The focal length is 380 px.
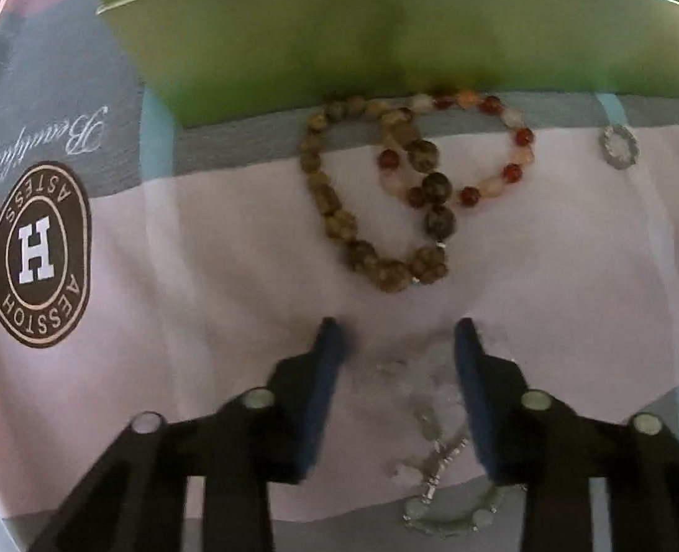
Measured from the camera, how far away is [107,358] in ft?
0.417

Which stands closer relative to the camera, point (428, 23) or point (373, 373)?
point (428, 23)

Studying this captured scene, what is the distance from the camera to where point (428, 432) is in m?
0.123

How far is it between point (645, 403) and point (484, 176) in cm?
12.4

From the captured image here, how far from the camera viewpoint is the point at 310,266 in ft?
0.426

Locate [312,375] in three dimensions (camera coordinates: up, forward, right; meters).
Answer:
(-0.025, 0.094, -0.007)

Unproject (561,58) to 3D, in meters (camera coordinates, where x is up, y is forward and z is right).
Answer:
(0.082, 0.110, 0.083)

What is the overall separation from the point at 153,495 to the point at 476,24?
14.7 cm

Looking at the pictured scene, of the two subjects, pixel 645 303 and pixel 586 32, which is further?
pixel 645 303

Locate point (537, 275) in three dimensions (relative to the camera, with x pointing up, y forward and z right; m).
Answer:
(-0.001, 0.128, 0.072)

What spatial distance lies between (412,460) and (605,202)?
129 mm

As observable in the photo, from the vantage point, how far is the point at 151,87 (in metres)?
0.105

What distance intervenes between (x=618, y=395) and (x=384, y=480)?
100 millimetres

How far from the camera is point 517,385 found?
8.4cm

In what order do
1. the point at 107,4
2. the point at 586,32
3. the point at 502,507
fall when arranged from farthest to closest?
the point at 502,507, the point at 586,32, the point at 107,4

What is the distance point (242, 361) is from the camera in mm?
127

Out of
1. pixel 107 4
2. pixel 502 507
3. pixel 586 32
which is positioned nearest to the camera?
pixel 107 4

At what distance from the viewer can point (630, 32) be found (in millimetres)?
87

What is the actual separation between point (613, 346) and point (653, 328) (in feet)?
0.084

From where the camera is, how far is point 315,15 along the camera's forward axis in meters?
0.086

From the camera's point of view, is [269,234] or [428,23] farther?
[269,234]

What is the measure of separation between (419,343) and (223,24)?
116mm

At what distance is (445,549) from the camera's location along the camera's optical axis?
0.117 metres
